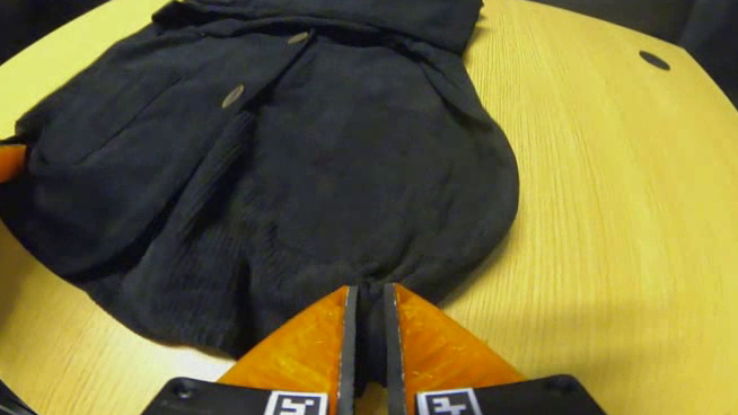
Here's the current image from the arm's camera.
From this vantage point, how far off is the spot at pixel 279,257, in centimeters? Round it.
Around 17 cm.
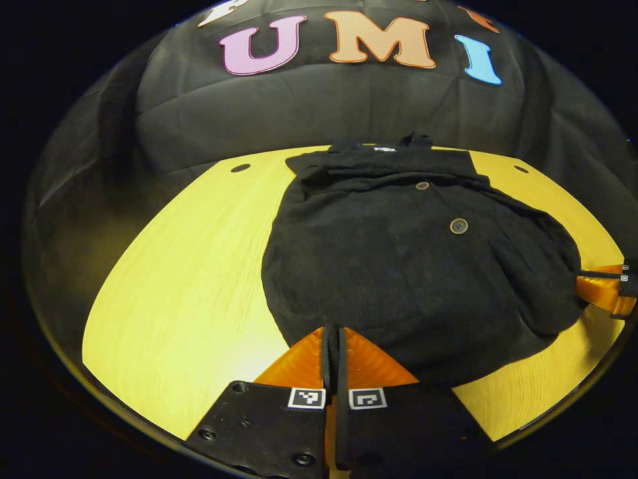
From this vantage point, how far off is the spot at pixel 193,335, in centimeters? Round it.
Around 15 cm.
